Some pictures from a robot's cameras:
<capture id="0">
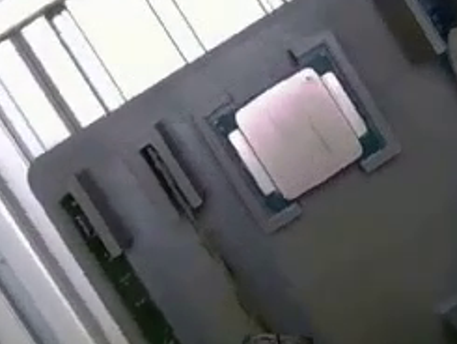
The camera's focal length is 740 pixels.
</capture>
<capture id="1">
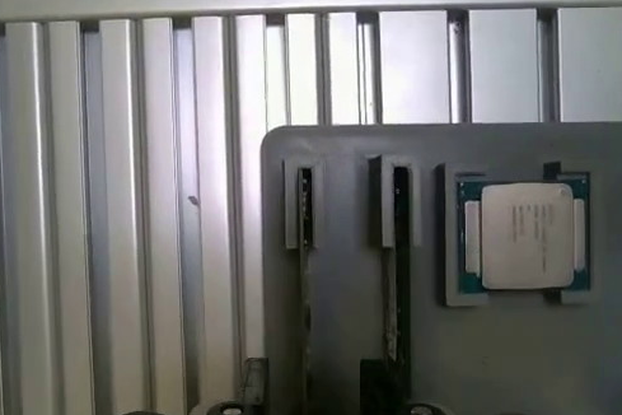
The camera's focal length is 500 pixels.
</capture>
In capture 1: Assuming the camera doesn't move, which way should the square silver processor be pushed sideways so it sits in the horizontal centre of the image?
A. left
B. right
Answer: A. left
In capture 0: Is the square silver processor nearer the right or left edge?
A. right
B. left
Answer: A. right
